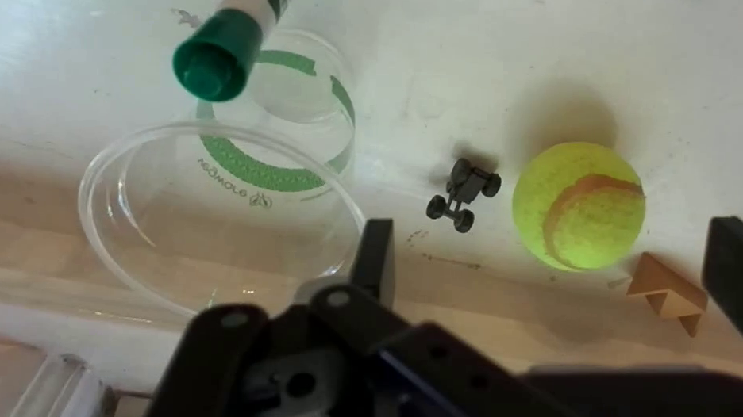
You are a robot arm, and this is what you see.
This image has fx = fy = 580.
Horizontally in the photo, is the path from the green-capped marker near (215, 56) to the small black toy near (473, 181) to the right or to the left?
Right
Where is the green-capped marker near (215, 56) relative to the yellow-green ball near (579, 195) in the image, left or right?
Left
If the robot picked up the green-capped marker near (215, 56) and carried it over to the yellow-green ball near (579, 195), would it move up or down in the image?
Down
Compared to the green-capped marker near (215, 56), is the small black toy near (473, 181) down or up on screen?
Down
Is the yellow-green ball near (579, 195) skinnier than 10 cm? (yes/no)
Yes
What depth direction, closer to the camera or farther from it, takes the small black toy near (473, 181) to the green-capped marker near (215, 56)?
Closer
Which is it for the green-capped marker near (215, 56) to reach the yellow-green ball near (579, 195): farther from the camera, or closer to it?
Farther
